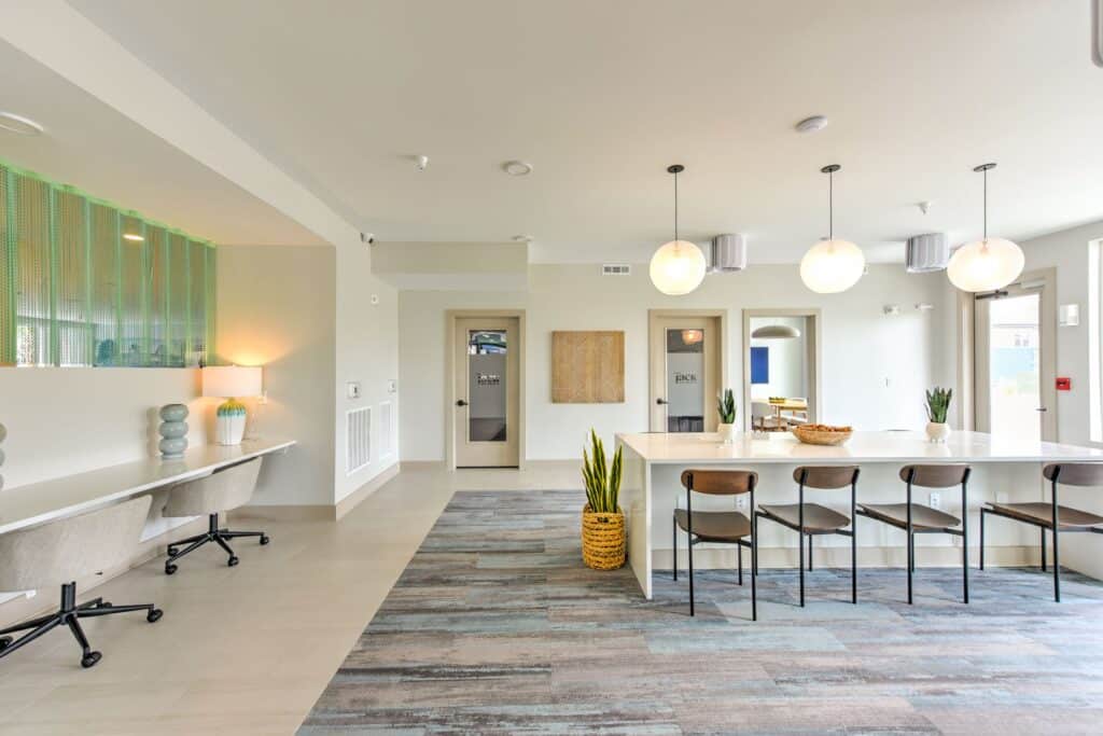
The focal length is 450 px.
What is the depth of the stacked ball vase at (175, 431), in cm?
318.6
